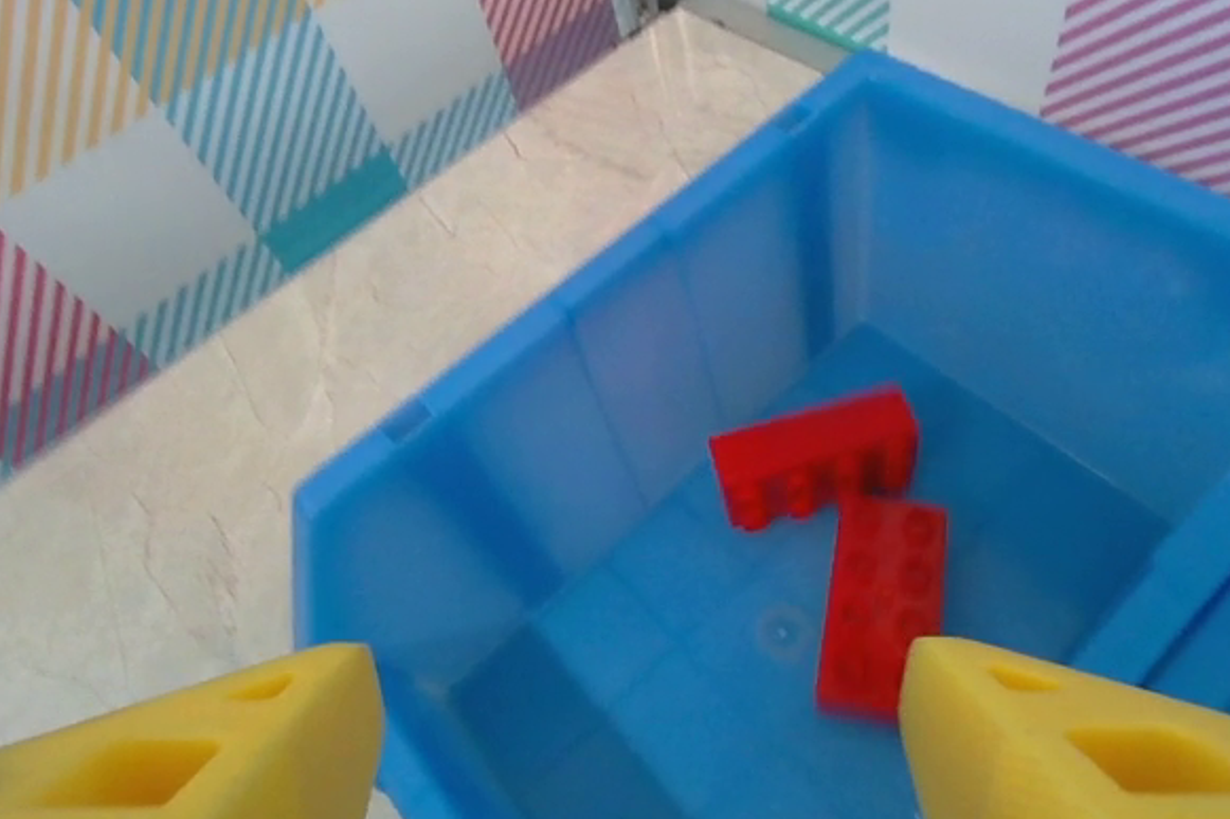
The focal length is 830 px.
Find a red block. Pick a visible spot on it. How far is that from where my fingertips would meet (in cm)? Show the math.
Where the fingertips would meet: at (638, 684), depth ≈ 9.3 cm
Red block: at (784, 464), depth ≈ 25.8 cm
Ahead = object depth - fingertip depth = 25.8 - 9.3 = 16.5 cm
Right of the fingertips ≈ 4.8 cm
Down from the fingertips ≈ -0.6 cm
Total distance = √(ahead² + right² + down²) = √(16.5² + 4.8² + (-0.6)²) = 17.2 cm
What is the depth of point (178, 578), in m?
0.32
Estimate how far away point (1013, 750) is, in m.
0.07
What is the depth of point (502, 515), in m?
0.24
